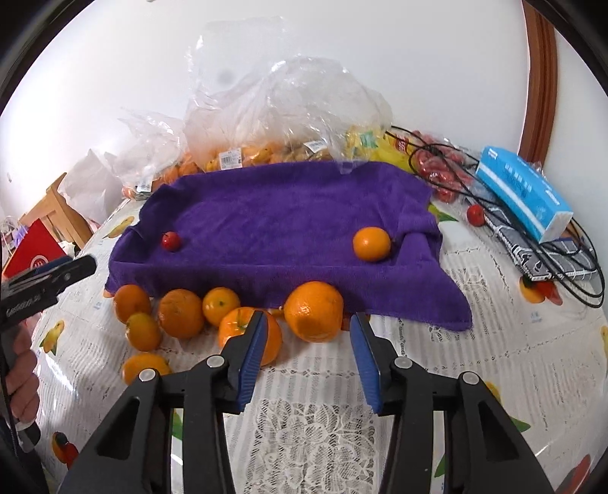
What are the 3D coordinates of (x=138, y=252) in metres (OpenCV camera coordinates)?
(-0.215, -0.007, 0.240)

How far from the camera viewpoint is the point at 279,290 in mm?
178

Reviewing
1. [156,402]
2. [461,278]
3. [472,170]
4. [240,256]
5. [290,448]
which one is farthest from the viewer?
[472,170]

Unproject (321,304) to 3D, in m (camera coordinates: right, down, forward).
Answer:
(0.008, 0.030, 0.148)

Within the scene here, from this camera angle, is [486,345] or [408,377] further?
[486,345]

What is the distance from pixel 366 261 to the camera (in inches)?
8.18

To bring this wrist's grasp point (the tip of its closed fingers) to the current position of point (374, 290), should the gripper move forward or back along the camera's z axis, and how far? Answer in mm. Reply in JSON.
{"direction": "forward", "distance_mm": 35}

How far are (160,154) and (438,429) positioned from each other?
0.491m

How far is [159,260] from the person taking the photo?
0.799ft

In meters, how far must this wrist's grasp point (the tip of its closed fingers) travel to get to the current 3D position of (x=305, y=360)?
0.047

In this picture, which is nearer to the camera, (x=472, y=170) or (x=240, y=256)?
(x=240, y=256)

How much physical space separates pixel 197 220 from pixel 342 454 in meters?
0.311

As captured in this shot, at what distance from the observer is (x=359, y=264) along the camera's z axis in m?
0.212

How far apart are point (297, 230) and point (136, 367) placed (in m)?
0.208

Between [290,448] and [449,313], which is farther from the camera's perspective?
[449,313]

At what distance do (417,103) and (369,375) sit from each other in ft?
1.607

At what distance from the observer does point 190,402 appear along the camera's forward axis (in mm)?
54

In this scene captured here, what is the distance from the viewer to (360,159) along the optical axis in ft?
0.986

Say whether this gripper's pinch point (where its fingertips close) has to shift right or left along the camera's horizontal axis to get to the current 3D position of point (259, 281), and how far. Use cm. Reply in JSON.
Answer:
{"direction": "left", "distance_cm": 3.9}

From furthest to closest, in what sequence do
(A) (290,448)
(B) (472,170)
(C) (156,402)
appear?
(B) (472,170)
(A) (290,448)
(C) (156,402)

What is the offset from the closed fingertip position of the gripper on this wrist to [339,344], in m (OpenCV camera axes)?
(0.022, 0.027, 0.035)

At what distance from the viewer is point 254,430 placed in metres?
0.120

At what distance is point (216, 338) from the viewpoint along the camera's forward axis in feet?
0.572

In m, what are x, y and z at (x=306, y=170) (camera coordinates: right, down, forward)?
(-0.002, -0.124, 0.315)

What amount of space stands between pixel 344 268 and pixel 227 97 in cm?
24.4

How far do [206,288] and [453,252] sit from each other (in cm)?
24.4

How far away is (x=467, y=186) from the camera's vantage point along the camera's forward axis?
263 mm
